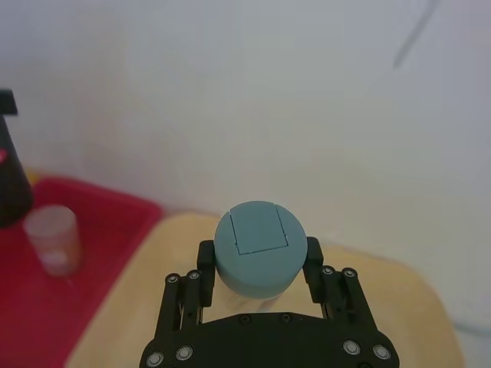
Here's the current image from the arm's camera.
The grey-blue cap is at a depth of 16.1 cm.
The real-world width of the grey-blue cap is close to 4.9 cm.
